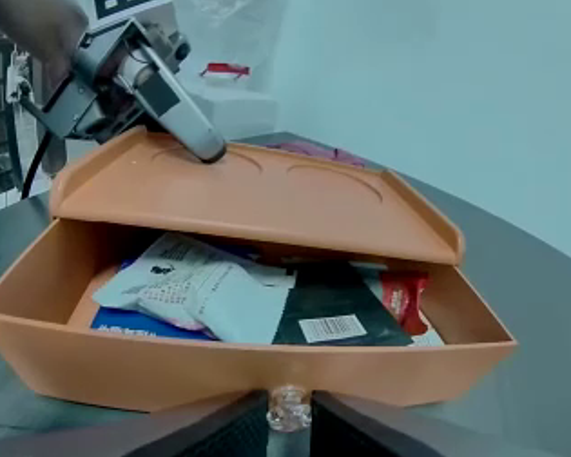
Q1. I need to know if the red packet near <405, 294> is closer than 33 centimetres to the camera. Write 1 for yes and 0 for no.
A1. 1

Q2. Give me the range from the camera to pixel <305, 372>. Report lengths in centimeters.
A2. 10.3

Q3. Which is nearest the camera out of pixel <519, 254> and pixel <483, 325>?
A3. pixel <483, 325>

Q4. Report the point-to-point distance between pixel <483, 325> and the red packet near <405, 294>. Report lengths in centimeters.
A4. 5.2

Q5. between pixel <270, 77> and pixel <301, 202> which is further from camera
A5. pixel <270, 77>

Q6. Depth estimate for pixel <100, 369>, please. Report lengths in centimeters.
A6. 9.8

Q7. Give the depth of pixel <191, 131> relative to the camera. Report lengths in centimeters.
A7. 19.6

